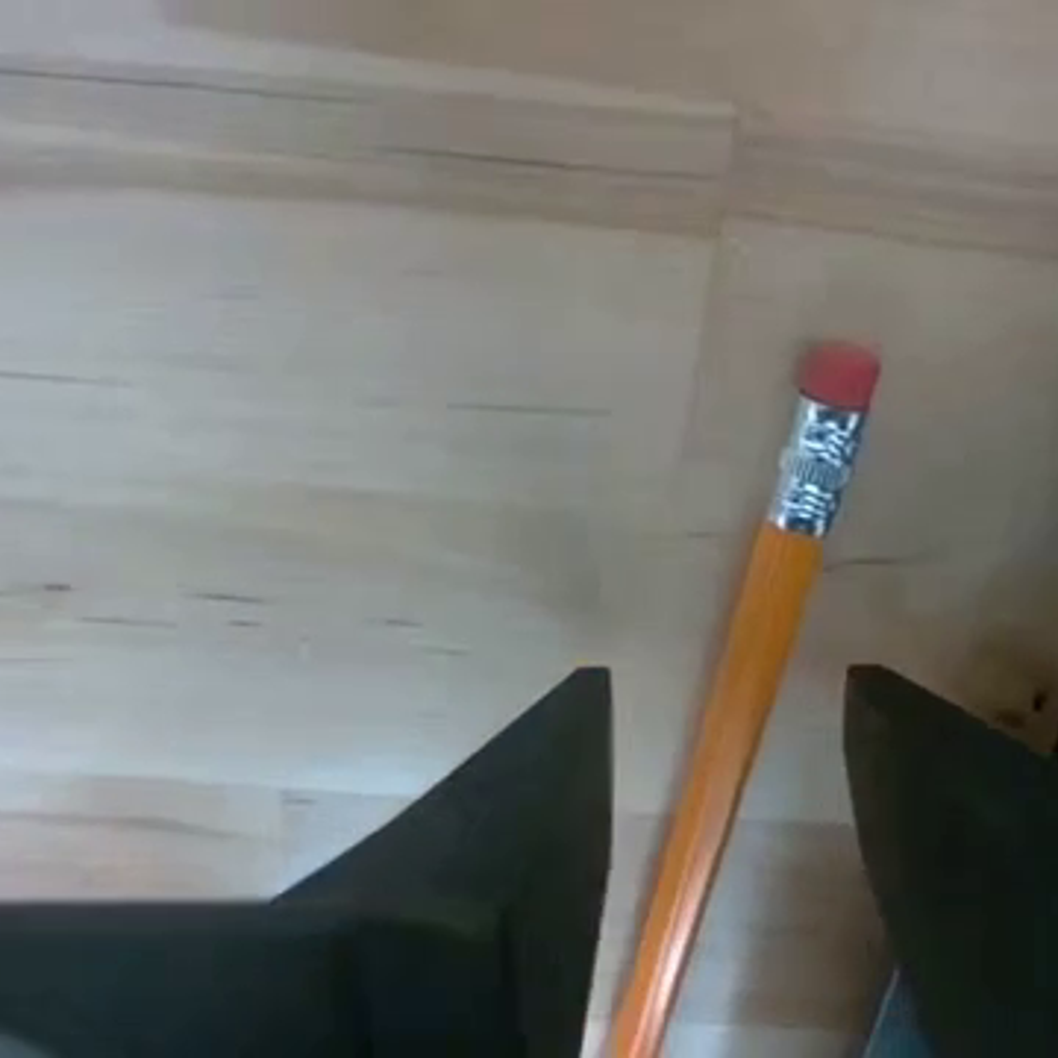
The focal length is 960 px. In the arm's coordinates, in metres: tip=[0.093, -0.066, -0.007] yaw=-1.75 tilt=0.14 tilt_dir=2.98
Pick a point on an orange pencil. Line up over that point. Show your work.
Orange pencil: pixel (841, 365)
Where the gripper would land: (729, 648)
Offset right in the picture ≈ 0.011 m
Offset up in the picture ≈ 0.036 m
Picture right, in the arm's axes = (cos(yaw), sin(yaw)) = (cos(-1.75), sin(-1.75)) = (-0.178, -0.984)
Picture up, in the arm's axes = (-sin(yaw), cos(yaw)) = (0.984, -0.178)
Move = offset right × picture right + offset up × picture up = 0.011 × (-0.178, -0.984) + 0.036 × (0.984, -0.178) = (0.033, -0.017) m
Target = tip + move = (0.093, -0.066) + (0.033, -0.017) = (0.126, -0.083) m
Length of the move = √(0.033² + (-0.017)²) = 0.037 m
Already lined up (within 0.02 m)? 0.037 ≥ 0.02, so no
